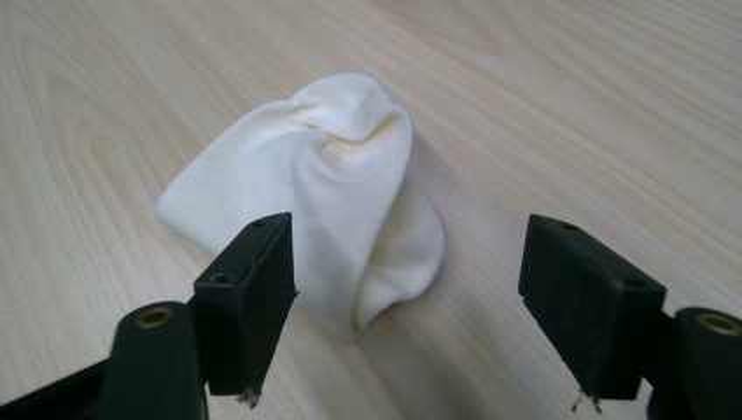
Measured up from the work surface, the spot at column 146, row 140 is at 0.0 cm.
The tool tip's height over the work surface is 2.7 cm.
